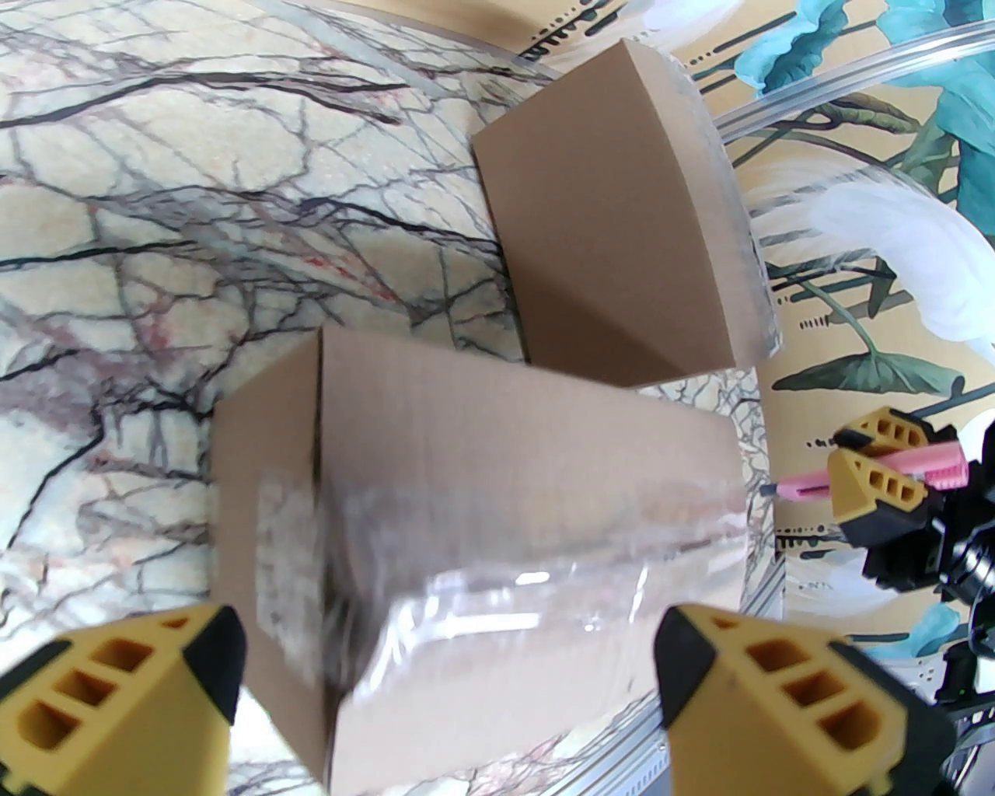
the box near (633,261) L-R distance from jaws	Right 130 mm.
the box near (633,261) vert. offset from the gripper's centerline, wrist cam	Up 10 mm.
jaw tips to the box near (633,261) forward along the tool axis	242 mm.
